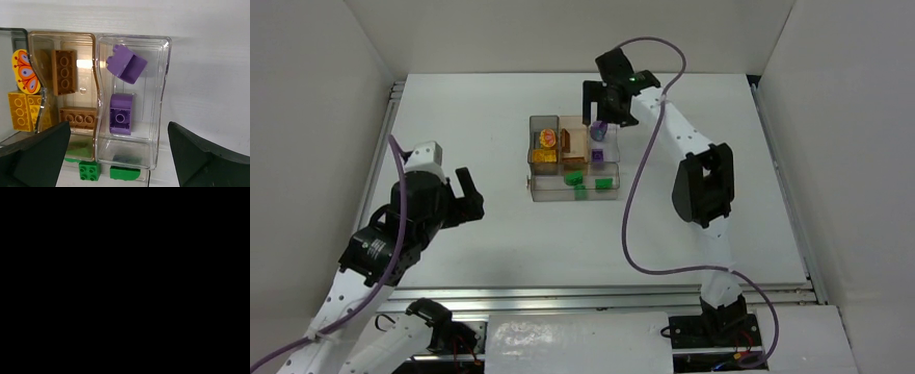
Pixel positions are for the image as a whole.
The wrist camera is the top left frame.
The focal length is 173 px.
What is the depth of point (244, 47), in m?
0.222
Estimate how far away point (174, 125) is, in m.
0.133
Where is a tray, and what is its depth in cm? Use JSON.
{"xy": [145, 118], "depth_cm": 26.7}
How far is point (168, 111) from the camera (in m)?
0.260
